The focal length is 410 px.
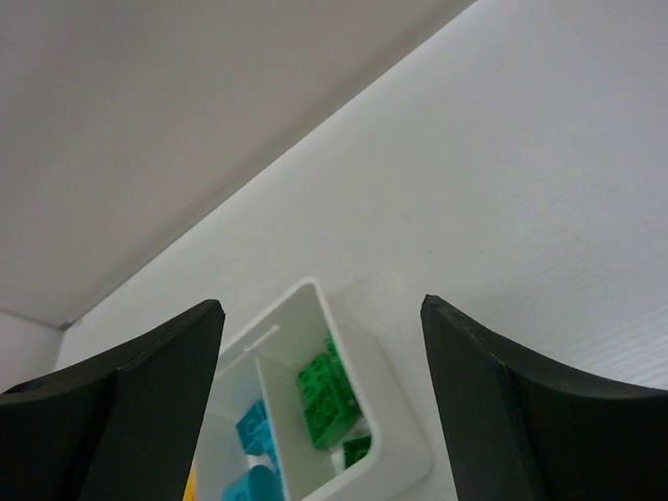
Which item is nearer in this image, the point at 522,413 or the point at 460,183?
the point at 522,413

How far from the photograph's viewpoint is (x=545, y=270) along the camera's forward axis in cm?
29.3

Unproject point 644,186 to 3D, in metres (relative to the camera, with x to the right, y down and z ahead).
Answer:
(0.210, -0.046, 0.278)

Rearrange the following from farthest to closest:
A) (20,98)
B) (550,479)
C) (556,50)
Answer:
(20,98), (556,50), (550,479)

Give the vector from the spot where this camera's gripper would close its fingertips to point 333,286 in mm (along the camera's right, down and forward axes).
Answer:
(3, 14, 271)

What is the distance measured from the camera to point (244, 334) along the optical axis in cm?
32.3

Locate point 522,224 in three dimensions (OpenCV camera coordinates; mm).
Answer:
(145, -22, 320)

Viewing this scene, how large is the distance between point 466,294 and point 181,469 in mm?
259

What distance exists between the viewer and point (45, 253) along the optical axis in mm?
721

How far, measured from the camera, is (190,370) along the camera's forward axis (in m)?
0.117

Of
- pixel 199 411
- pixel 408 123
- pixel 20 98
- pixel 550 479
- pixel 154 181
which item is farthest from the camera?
pixel 154 181

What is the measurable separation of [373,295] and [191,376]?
275mm

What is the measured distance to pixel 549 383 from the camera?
0.071 m

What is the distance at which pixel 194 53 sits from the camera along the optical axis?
50.8 centimetres

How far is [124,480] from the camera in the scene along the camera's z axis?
0.266ft

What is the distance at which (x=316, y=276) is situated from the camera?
443 millimetres

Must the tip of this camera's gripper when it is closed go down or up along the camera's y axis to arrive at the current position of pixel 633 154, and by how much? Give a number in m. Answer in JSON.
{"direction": "up", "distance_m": 0.090}

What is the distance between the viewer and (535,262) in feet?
0.985

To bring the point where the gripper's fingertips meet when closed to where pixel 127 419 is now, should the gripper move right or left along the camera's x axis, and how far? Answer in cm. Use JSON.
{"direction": "left", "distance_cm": 3.7}

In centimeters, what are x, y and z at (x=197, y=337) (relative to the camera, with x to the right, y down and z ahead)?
(-4.1, 2.5, 12.3)

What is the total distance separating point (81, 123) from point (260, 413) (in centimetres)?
46.2

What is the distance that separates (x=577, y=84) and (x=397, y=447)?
1.081 ft

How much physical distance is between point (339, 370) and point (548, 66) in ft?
1.092

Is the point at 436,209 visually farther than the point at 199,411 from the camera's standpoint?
Yes

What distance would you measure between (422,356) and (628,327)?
0.138 metres

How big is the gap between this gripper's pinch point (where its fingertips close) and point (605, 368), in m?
0.197
